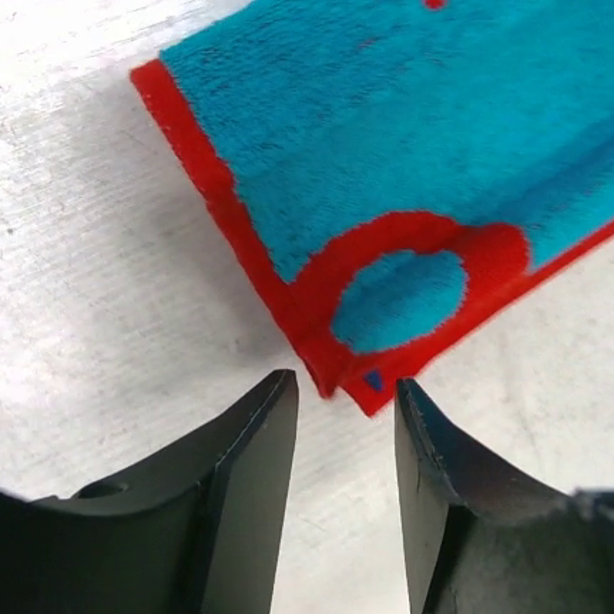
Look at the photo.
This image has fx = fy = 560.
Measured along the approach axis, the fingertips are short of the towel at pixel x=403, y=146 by 0.060 metres.
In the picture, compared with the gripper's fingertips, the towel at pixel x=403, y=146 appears higher.
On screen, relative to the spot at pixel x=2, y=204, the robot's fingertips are lower.
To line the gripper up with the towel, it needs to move 0.016 metres to the right.
